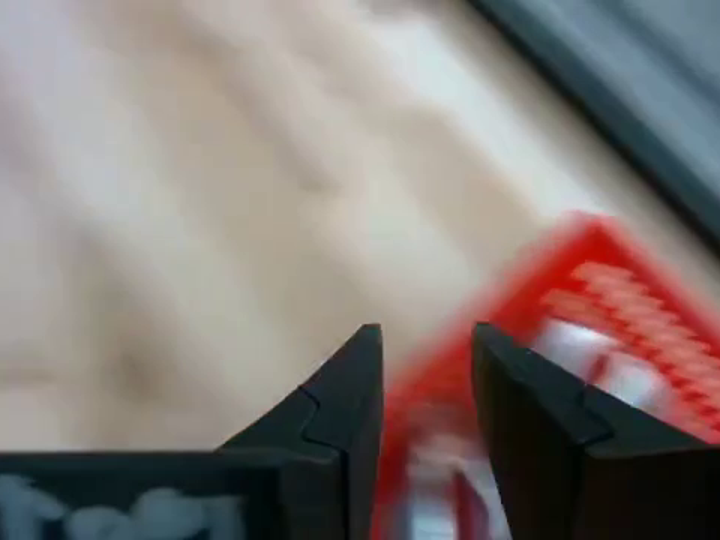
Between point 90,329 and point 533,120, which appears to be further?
point 533,120

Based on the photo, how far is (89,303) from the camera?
20.9 cm

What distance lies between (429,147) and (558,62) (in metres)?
0.10

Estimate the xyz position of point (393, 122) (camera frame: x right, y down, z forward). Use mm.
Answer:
(17, -75, 246)

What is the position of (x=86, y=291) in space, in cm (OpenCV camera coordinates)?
(-11.4, 0.9, 21.0)

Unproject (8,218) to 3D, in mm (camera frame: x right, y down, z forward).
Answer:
(-151, -22, 219)

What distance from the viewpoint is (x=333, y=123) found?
24.4 centimetres

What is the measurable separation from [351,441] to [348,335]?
0.15m

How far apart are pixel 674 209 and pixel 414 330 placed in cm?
15.1

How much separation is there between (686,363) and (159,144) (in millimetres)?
243

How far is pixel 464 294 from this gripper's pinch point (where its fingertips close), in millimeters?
114

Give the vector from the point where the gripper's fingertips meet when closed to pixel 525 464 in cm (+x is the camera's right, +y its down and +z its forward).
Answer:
(0.9, 1.3, -3.2)

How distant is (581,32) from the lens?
27.2 centimetres

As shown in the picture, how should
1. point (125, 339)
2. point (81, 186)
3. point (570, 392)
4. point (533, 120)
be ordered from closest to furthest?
point (570, 392) → point (125, 339) → point (81, 186) → point (533, 120)

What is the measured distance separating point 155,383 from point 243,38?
17.8 centimetres

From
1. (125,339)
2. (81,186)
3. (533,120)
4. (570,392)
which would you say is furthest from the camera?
(533,120)

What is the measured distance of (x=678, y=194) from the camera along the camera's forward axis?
0.792 ft

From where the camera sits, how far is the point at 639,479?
4.9 centimetres

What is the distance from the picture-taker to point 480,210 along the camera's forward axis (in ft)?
0.76

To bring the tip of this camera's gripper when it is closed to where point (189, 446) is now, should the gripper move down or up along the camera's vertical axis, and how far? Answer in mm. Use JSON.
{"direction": "down", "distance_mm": 50}

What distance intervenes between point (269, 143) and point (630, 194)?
183mm

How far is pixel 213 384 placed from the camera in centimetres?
20.0

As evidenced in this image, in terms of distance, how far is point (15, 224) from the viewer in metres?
0.22

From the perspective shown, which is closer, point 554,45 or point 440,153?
point 440,153

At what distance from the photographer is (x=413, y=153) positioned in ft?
0.79

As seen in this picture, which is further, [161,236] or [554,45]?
[554,45]

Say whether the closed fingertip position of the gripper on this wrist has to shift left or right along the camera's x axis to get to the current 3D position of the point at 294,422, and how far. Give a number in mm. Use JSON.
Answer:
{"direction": "left", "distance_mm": 26}
